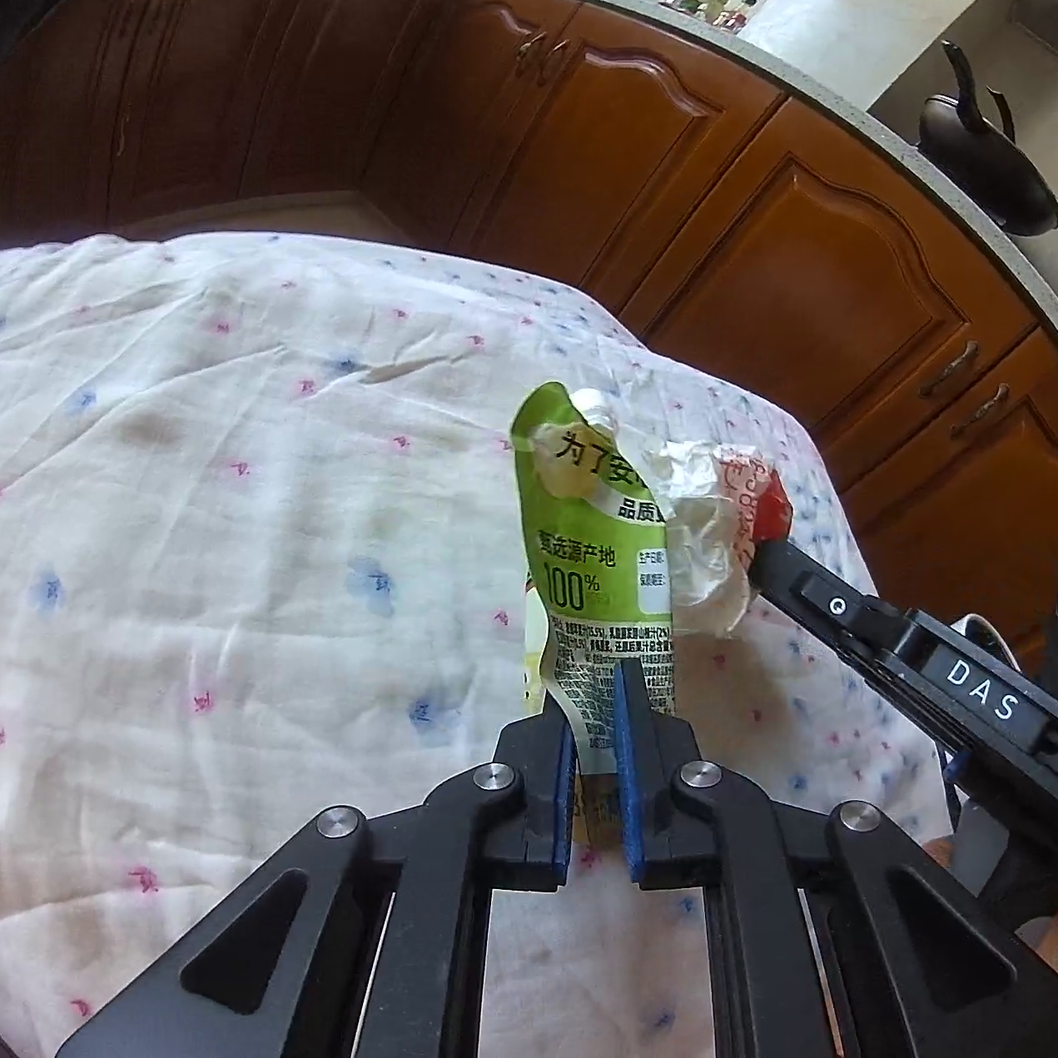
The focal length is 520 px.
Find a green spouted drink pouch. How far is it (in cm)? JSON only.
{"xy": [588, 549], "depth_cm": 11.4}
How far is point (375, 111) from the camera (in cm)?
81.9
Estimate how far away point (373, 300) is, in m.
0.206
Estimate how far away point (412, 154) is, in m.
0.905
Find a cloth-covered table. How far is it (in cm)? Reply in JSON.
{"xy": [171, 491], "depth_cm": 11.5}
